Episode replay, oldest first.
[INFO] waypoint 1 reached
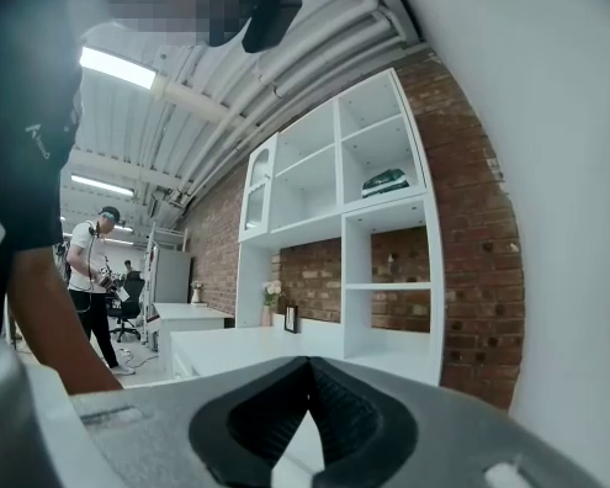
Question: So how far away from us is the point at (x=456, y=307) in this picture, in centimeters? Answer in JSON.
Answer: {"answer_cm": 57.7}

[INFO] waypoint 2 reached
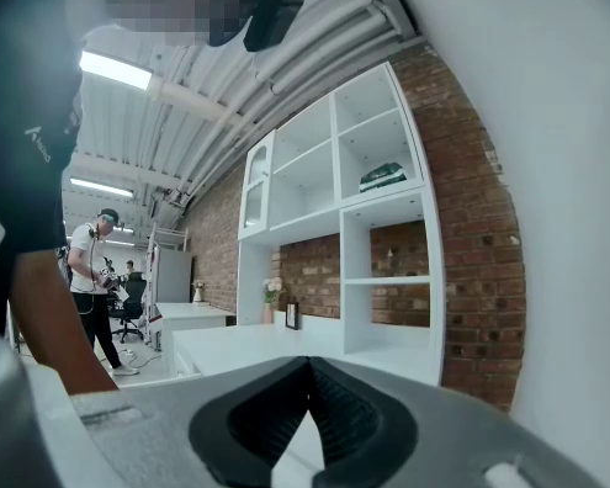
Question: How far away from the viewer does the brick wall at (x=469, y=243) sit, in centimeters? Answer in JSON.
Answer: {"answer_cm": 59.0}

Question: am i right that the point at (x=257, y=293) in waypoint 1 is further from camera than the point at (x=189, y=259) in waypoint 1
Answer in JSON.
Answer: {"answer": false}

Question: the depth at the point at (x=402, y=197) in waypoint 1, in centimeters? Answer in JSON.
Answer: {"answer_cm": 51.7}

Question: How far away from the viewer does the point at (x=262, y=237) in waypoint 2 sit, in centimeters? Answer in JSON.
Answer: {"answer_cm": 106.5}

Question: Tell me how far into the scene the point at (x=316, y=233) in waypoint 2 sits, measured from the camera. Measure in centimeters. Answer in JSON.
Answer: {"answer_cm": 98.8}

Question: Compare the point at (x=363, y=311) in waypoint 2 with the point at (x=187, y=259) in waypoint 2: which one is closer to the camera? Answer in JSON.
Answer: {"answer": "point at (x=363, y=311) in waypoint 2"}

